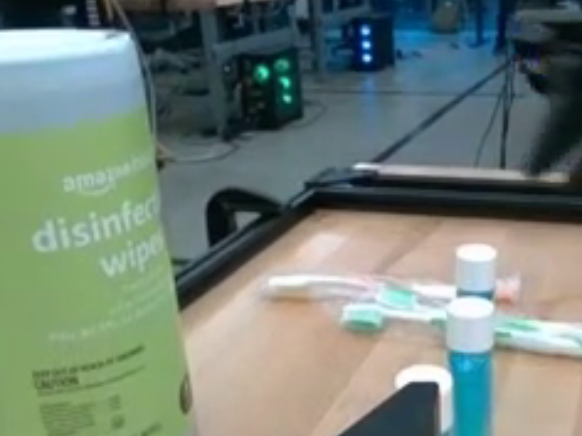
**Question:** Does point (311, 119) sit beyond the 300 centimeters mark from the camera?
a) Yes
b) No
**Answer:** a)

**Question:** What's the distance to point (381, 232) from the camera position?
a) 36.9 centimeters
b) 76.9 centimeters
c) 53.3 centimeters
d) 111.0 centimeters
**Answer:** b)

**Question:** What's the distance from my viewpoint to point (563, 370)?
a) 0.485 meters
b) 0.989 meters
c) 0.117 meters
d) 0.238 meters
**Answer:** a)

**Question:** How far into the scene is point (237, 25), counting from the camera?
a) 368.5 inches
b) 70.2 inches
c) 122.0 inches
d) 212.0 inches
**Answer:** d)

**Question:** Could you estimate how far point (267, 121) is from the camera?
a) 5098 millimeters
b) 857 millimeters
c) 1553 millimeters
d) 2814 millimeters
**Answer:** a)

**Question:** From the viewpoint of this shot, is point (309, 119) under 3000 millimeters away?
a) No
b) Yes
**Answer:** a)

